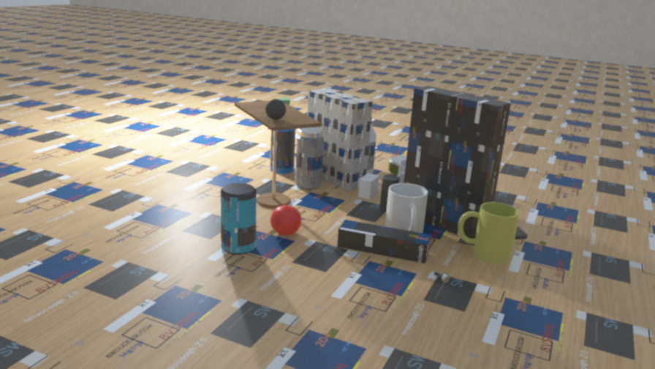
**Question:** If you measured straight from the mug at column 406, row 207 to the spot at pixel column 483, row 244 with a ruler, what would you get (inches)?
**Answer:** about 6.6 in

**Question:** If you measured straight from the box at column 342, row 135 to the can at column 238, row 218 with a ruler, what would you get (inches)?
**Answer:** about 17.1 in

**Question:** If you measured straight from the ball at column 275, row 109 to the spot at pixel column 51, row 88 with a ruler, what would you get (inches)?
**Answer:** about 58.8 in

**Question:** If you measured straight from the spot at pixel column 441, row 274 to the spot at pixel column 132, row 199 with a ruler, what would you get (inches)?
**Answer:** about 27.8 in

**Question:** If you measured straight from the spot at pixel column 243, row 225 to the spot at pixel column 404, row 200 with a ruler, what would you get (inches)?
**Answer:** about 13.1 in

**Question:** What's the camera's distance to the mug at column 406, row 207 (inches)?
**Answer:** about 46.2 in

